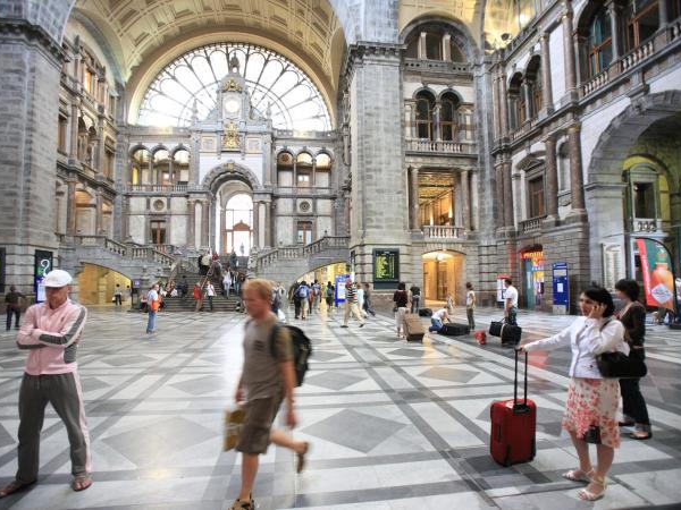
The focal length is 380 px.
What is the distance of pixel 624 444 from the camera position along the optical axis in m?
3.87

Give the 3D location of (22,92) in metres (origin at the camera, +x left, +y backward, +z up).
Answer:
(15.89, -18.92, 8.13)

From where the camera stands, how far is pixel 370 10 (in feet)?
69.3

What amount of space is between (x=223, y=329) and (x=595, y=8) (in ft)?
66.9

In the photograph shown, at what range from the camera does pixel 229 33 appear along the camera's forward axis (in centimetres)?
3494

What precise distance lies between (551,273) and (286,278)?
13.8 metres

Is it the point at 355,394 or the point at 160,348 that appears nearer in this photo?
the point at 355,394

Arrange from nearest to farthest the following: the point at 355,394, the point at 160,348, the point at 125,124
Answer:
the point at 355,394 → the point at 160,348 → the point at 125,124

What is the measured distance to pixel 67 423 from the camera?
9.88 ft

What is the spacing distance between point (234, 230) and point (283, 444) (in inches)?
1402

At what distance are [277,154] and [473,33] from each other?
719 inches

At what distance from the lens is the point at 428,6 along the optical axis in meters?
23.8

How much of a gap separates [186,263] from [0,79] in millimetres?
13345

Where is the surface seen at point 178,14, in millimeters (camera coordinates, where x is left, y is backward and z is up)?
(13699, -32216, 20414)

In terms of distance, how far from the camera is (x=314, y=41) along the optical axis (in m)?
32.7

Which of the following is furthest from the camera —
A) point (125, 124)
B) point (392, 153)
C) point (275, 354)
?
point (125, 124)

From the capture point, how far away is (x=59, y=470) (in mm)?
3356

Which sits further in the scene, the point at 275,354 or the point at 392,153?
the point at 392,153

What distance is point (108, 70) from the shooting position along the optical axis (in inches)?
1218

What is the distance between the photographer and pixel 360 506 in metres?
2.85

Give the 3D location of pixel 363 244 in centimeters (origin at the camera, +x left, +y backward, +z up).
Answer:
(-124, -2048, 58)

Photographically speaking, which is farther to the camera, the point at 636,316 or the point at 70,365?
the point at 636,316

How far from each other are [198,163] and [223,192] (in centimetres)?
457
